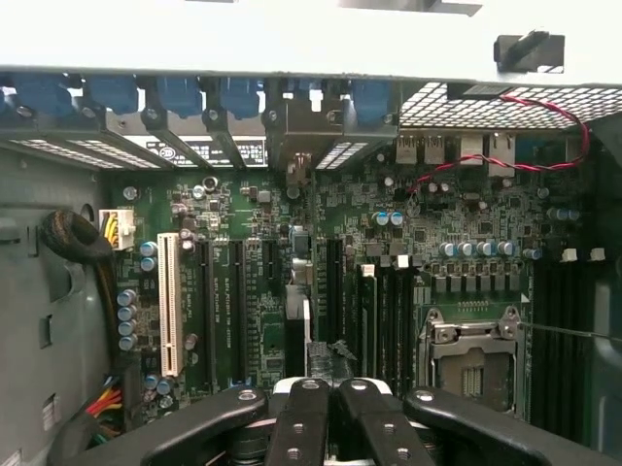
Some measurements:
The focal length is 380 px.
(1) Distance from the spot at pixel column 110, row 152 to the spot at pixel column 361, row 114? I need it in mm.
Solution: 116 mm
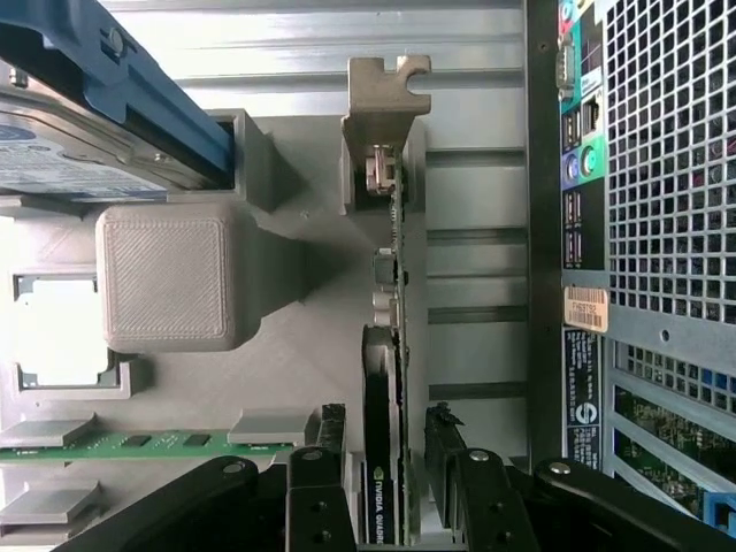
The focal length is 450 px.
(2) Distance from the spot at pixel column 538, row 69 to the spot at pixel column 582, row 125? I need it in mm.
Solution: 41 mm
